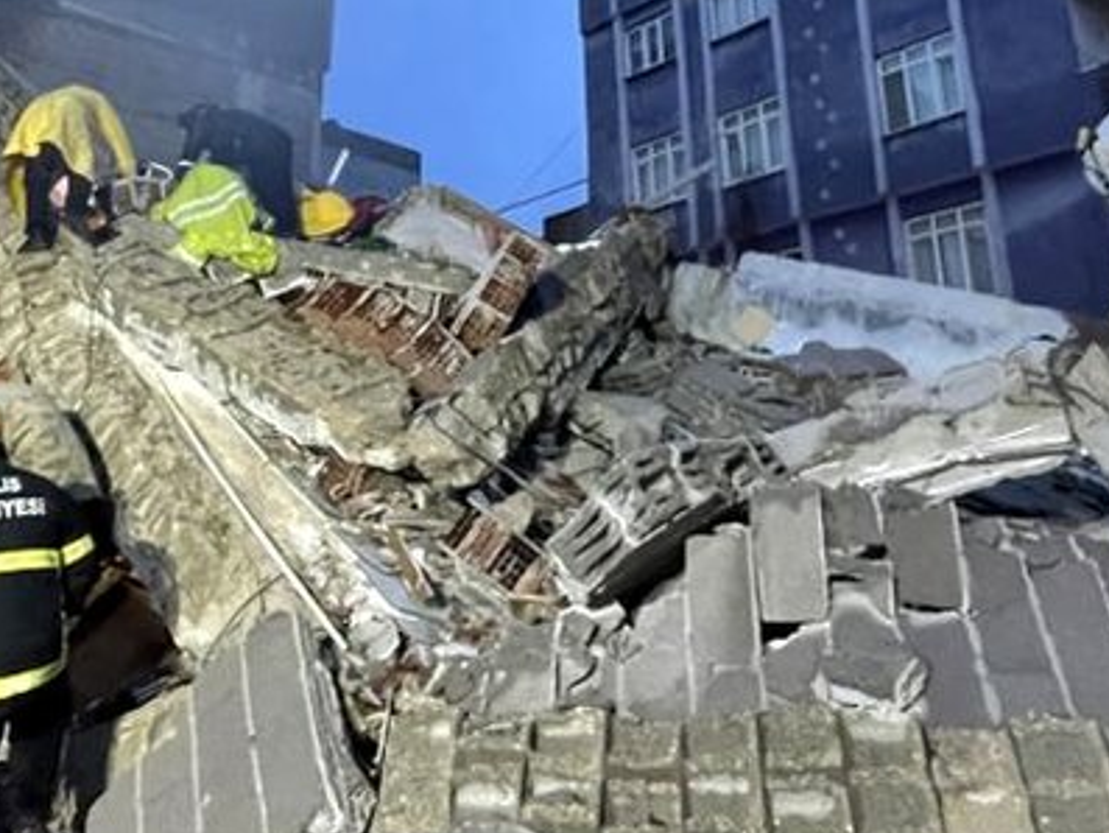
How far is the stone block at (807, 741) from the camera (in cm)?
293.6
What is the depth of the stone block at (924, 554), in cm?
353.1
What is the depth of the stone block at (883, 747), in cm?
288.5
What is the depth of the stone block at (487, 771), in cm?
296.3
